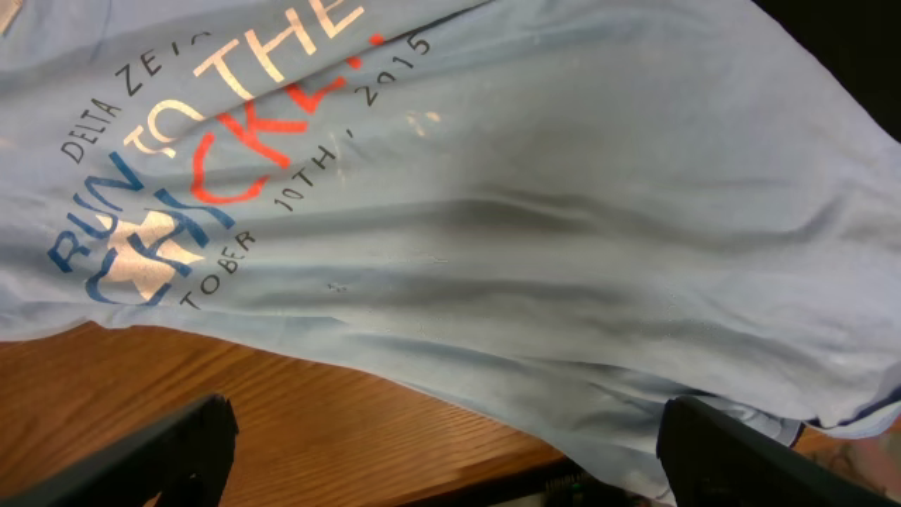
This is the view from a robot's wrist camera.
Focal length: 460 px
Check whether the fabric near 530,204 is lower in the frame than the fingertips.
no

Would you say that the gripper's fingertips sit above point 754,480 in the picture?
yes

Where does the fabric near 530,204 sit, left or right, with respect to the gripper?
right

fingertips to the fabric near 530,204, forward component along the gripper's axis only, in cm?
20.8

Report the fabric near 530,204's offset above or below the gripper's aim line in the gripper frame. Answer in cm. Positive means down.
2.3

